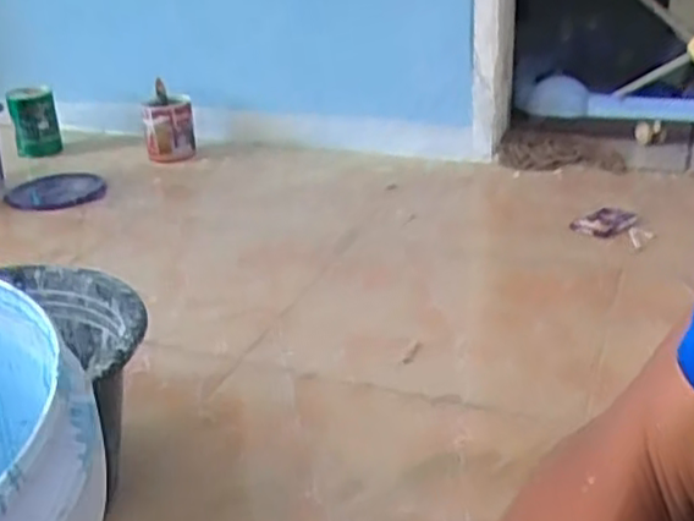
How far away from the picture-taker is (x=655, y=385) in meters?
0.295

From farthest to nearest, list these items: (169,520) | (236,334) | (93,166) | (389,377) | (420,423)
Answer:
1. (93,166)
2. (236,334)
3. (389,377)
4. (420,423)
5. (169,520)

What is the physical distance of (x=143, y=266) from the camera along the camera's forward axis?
1.237 metres

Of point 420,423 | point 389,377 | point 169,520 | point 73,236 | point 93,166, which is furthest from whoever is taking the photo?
point 93,166

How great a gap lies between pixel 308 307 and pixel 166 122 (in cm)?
78.8

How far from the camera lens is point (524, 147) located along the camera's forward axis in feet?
5.497

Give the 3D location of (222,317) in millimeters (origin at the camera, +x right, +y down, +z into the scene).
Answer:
(-166, 76, 1102)

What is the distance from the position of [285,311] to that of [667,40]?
1.237 m

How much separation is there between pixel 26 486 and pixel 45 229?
114.9cm

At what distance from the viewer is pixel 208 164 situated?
169.2 cm

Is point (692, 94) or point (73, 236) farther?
point (692, 94)

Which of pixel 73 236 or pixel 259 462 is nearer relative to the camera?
pixel 259 462

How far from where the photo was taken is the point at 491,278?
1210 millimetres

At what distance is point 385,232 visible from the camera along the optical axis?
1372 mm

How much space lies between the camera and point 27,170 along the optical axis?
5.898ft

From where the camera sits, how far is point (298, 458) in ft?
2.764

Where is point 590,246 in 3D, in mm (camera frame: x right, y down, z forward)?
(374, -22, 1294)

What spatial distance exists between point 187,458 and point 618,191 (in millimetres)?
930

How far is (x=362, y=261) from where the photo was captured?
4.191ft

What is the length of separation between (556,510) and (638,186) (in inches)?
48.44

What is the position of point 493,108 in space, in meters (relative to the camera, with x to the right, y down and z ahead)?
(0.298, -0.311, 1.711)

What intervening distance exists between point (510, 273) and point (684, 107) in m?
0.617

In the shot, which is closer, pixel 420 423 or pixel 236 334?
pixel 420 423
